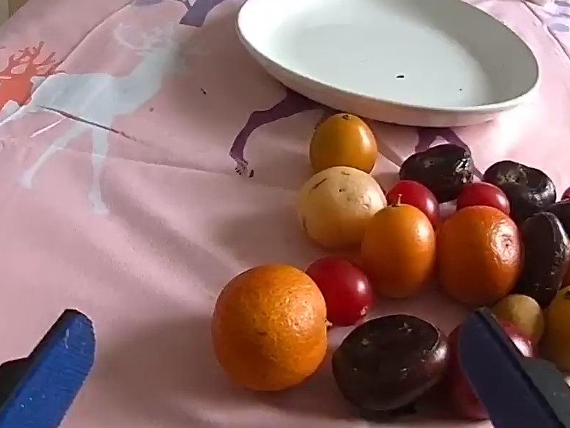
Prompt: After turning the printed photo 180 degrees, which side of the dark fruit near (445, 169) is the small orange fruit near (267, 326) on, left or right?
Response: right

Prompt: Drawing a vertical line through the small orange fruit near (267, 326), how many of the dark fruit near (445, 169) and the small orange fruit near (267, 326) lie strictly to its right in the picture: none or one?
Response: one

Prompt: Which of the small orange fruit near (267, 326) or the dark fruit near (445, 169) could a straight wire from the camera reach using the shorter length?
Response: the small orange fruit

